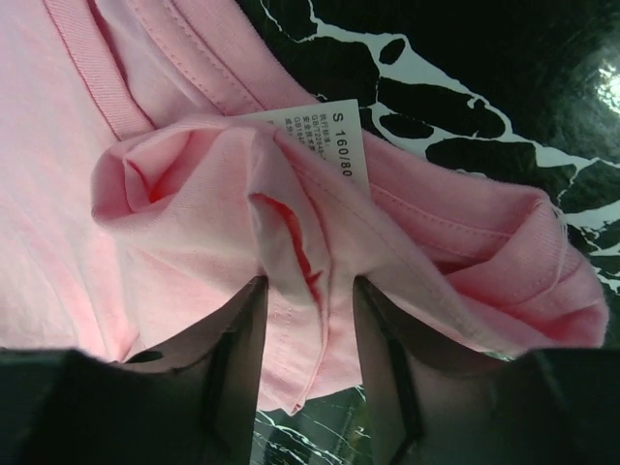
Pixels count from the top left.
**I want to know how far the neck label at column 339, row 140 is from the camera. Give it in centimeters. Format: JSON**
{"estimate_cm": 10.9}

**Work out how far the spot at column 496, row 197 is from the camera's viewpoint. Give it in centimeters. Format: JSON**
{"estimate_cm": 10.4}

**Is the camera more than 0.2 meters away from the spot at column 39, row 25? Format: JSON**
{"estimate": false}

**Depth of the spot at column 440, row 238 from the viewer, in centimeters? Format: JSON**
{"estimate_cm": 11.7}

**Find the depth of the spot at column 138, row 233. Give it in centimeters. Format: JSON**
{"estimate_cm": 13.4}

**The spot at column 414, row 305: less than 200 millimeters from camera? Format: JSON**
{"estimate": true}

